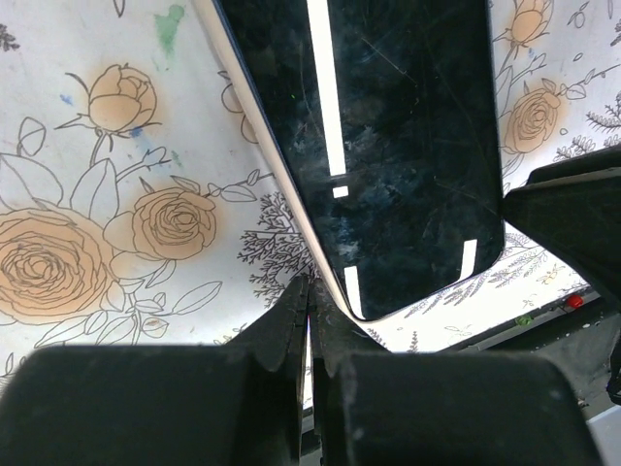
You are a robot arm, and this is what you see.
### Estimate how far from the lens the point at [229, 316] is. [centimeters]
The depth is 14.7 centimeters.

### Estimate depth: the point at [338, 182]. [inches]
It's about 4.8 inches away.

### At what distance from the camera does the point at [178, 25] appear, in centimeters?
10.0 centimeters, roughly.

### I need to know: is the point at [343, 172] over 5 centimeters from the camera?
Yep.

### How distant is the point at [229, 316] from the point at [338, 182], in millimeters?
It comes to 68 millimeters.

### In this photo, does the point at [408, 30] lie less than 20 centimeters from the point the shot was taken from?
Yep.

